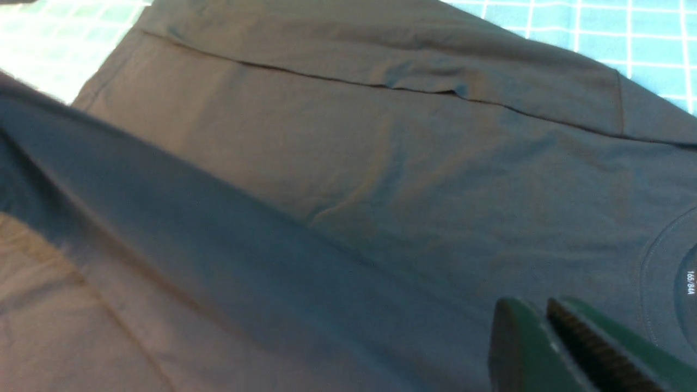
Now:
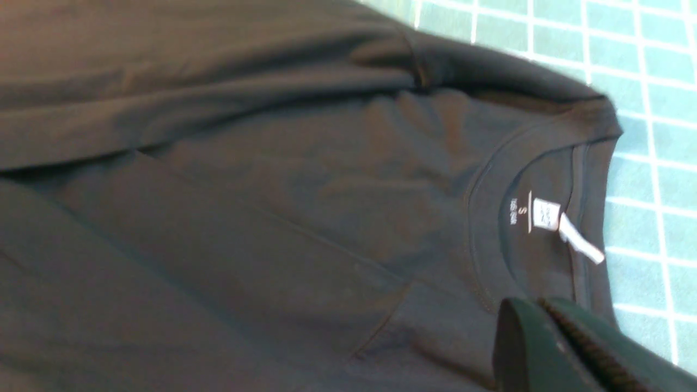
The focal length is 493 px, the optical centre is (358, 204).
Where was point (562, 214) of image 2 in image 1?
out of view
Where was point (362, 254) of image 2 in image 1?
hidden
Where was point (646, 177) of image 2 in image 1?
out of view
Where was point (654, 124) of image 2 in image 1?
out of view
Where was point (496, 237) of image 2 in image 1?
[672, 307]
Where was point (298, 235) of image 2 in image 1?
[471, 295]
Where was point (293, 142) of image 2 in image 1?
[465, 215]
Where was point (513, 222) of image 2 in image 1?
[691, 292]
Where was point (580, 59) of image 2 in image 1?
out of view
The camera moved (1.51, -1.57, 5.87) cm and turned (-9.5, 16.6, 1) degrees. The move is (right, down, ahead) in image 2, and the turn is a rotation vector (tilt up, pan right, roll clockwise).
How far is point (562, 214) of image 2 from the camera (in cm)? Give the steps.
In image 1: out of view, so can't triangulate
Depth by eye ≈ 35.2 cm
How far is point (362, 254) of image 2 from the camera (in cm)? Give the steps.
In image 1: hidden, so can't triangulate
Depth by eye ≈ 32.9 cm
